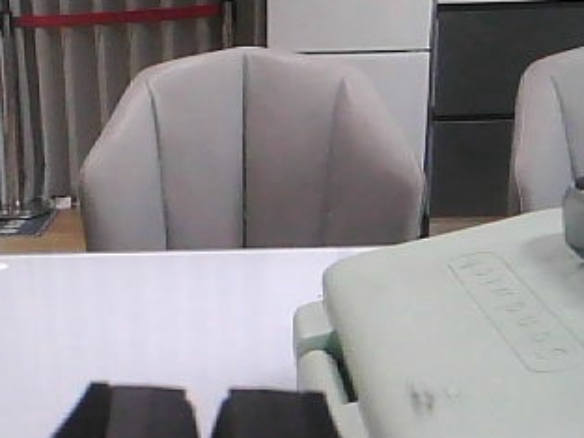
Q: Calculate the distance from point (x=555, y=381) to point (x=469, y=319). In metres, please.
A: 0.074 m
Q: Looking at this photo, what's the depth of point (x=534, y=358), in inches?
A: 15.6 in
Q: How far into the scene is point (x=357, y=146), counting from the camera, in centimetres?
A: 134.7 cm
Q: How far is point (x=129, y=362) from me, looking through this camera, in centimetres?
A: 67.7 cm
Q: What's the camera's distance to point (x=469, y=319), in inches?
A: 17.6 in
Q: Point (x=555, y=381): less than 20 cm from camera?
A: no
